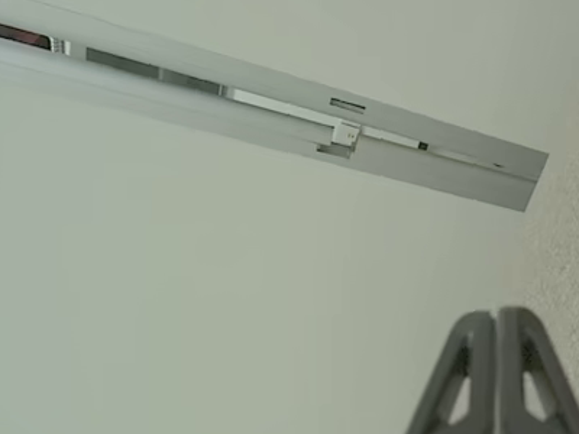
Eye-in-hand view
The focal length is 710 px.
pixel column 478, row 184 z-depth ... 79.3 centimeters
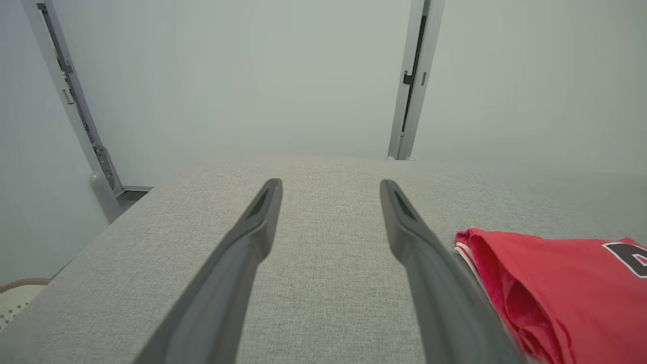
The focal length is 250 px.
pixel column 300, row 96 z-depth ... 73.1 centimeters
